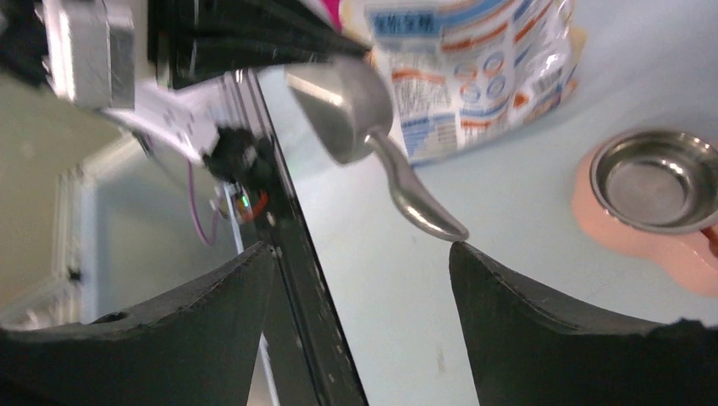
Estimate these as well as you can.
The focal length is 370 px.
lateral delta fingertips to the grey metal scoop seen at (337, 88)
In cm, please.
Around 1.5 centimetres left.
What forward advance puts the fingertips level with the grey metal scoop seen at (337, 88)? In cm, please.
12.6 centimetres more.
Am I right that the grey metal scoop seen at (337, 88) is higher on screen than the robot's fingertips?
Yes.
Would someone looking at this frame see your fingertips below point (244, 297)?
No.
